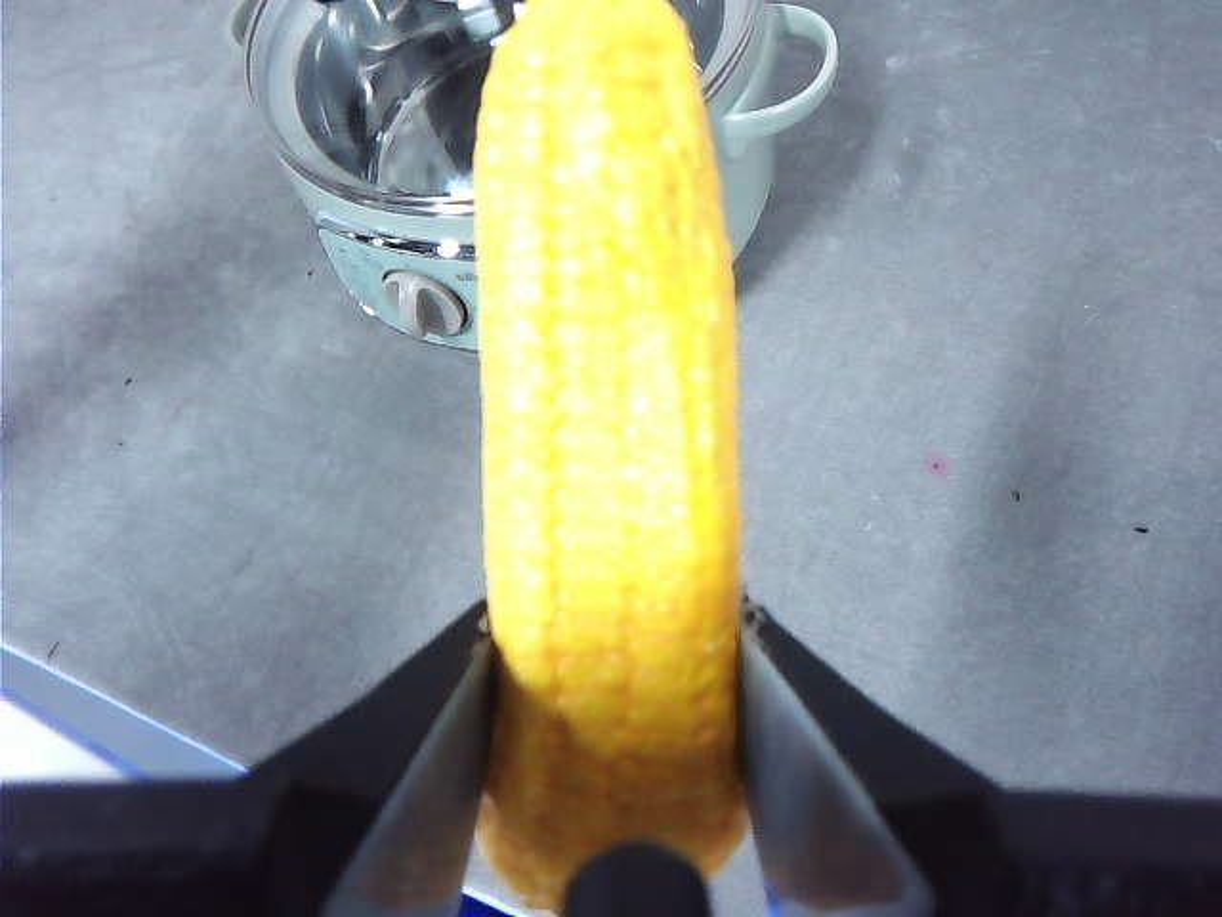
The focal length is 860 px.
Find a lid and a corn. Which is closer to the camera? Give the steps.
Lid: pixel (367, 86), depth ≈ 46.3 cm
Corn: pixel (608, 381), depth ≈ 10.6 cm
Comparison: 10.6 < 46.3
Answer: corn
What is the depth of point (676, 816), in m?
0.110
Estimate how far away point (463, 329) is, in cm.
40.4
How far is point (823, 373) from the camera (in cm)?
44.2
